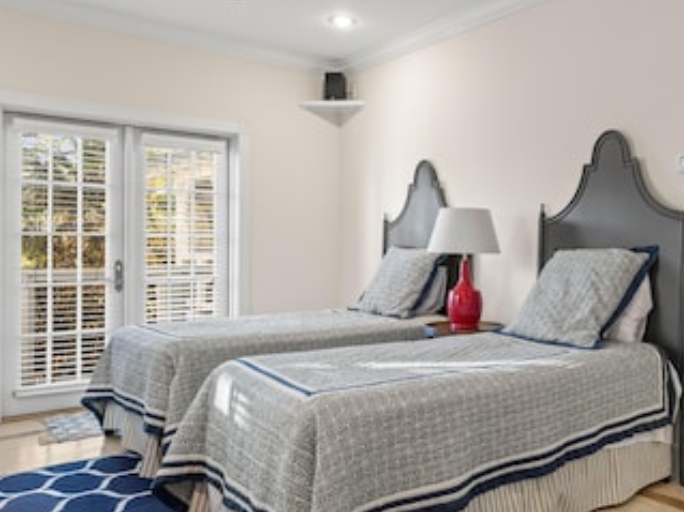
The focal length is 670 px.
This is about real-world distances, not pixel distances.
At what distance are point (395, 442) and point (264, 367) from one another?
0.69 metres

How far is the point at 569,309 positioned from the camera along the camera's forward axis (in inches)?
124

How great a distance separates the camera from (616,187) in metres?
3.34

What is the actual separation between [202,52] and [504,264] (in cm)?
281

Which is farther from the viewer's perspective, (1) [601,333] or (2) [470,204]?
(2) [470,204]

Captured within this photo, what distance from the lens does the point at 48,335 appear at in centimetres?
494

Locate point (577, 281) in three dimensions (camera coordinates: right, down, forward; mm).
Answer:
(1171, 128, 3198)

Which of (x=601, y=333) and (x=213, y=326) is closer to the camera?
(x=601, y=333)

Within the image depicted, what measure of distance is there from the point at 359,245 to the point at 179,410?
103 inches

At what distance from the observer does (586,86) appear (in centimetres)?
356

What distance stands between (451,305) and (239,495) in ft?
6.34

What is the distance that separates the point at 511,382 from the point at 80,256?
139 inches

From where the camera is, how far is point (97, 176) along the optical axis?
16.6 ft

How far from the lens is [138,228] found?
5195mm

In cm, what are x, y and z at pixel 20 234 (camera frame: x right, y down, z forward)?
(-201, -14, 481)

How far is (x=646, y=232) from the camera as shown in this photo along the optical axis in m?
3.17

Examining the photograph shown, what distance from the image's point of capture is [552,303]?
10.6 feet

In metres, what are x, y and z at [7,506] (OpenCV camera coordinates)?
(-1.39, 1.07, 3.20)

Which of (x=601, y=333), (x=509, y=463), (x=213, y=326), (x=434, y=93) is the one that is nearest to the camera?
(x=509, y=463)

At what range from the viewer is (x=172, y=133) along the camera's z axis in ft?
17.4

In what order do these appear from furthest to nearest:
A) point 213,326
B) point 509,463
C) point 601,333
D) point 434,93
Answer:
point 434,93
point 213,326
point 601,333
point 509,463

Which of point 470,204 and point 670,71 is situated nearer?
point 670,71

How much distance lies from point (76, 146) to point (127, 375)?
6.50 feet
